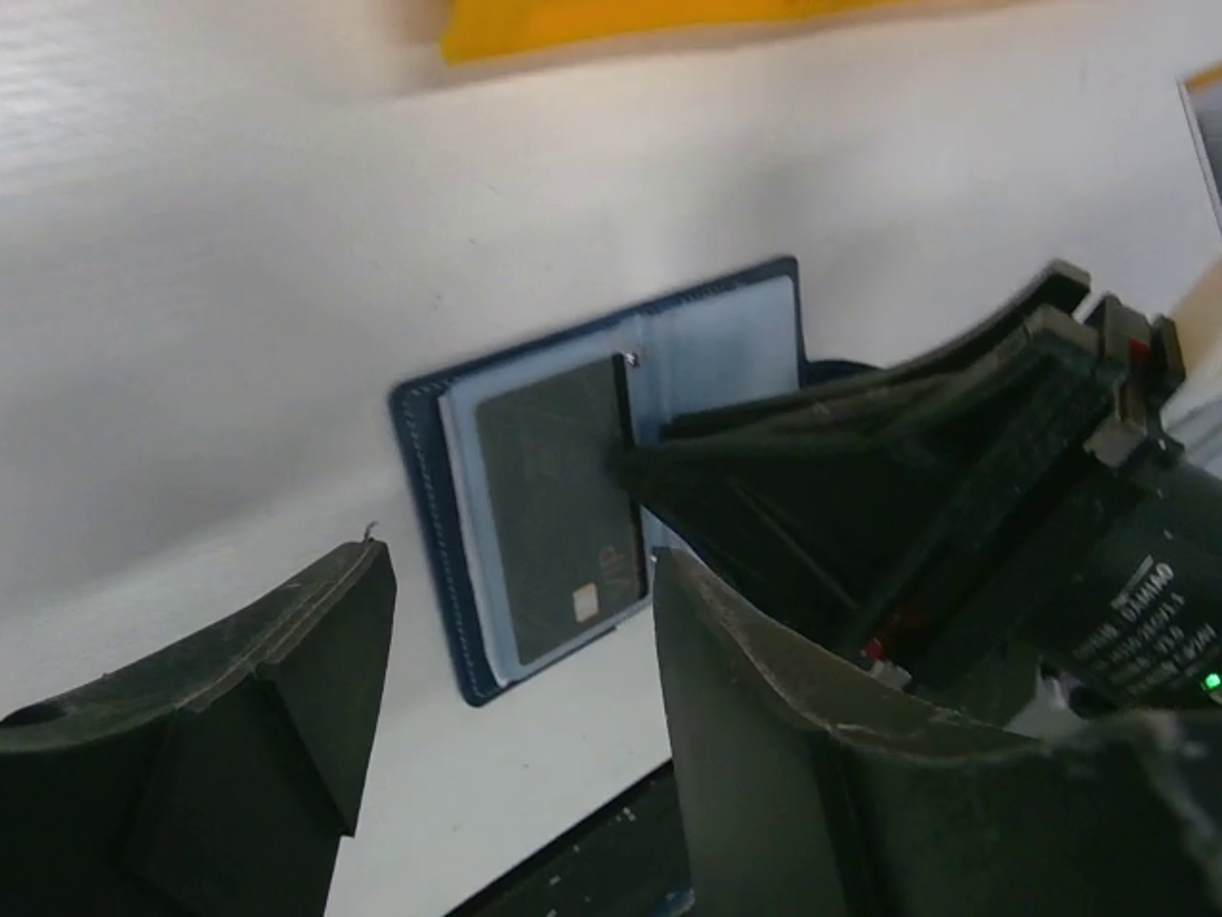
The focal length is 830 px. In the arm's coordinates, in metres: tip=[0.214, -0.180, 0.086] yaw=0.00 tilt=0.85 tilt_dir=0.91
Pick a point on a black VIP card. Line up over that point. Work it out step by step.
Black VIP card: at (554, 430)
Where the gripper would land: (353, 467)
Gap right in the picture: about 0.060 m
Gap up in the picture: about 0.003 m
Picture right, in the arm's axes = (cos(yaw), sin(yaw)) = (cos(0.00), sin(0.00)) = (1.000, 0.000)
Picture up, in the arm's axes = (-sin(yaw), cos(yaw)) = (0.000, 1.000)
Move = gap right * picture right + gap up * picture up = 0.060 * (1.000, 0.000) + 0.003 * (0.000, 1.000) = (0.060, 0.003) m
Goal = tip + move = (0.214, -0.180) + (0.060, 0.003) = (0.274, -0.177) m
Distance to move = sqrt(0.060^2 + 0.003^2) = 0.060 m
Lined up before moving (within 0.02 m)? 0.060 >= 0.02, so no
